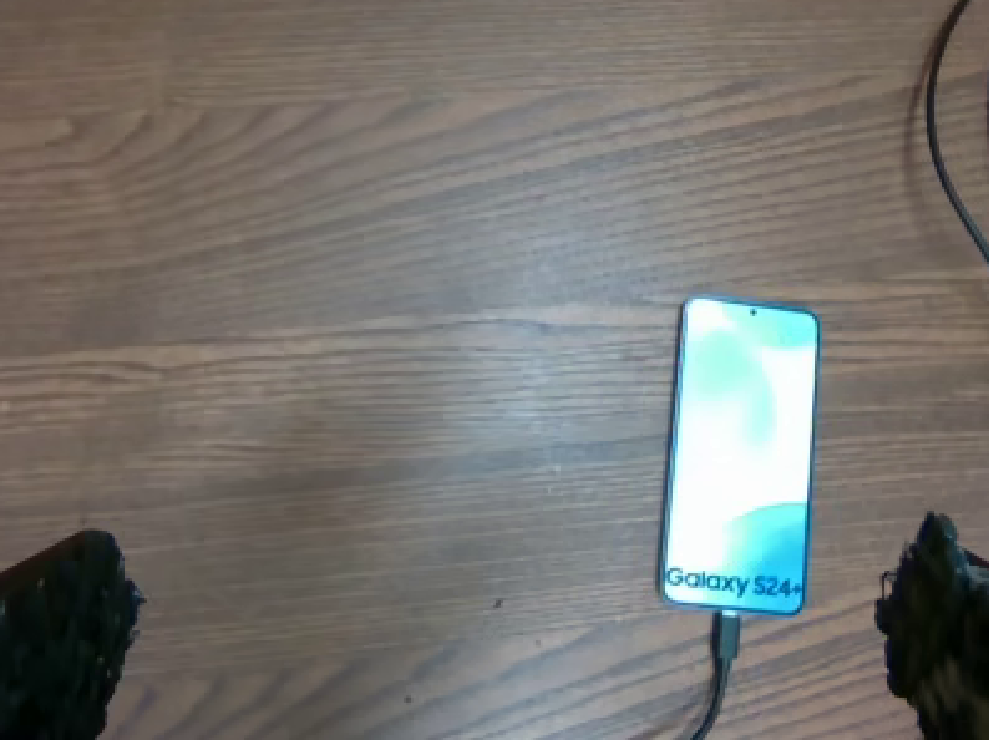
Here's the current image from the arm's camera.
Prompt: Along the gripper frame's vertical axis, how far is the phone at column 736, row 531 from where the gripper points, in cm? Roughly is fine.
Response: 22 cm down.

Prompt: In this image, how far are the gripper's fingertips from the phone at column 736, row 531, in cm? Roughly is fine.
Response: 35 cm.

